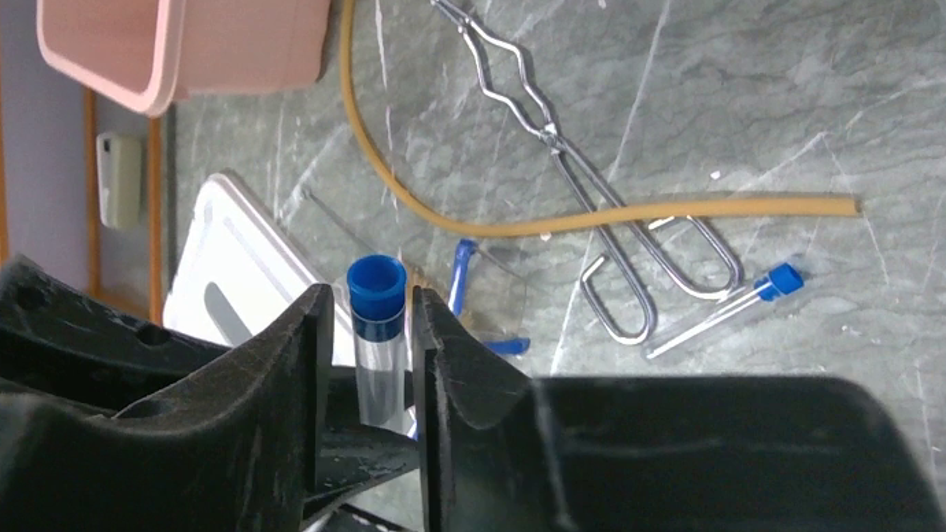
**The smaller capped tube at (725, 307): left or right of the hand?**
right

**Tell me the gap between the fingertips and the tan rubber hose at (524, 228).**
~0.224 m

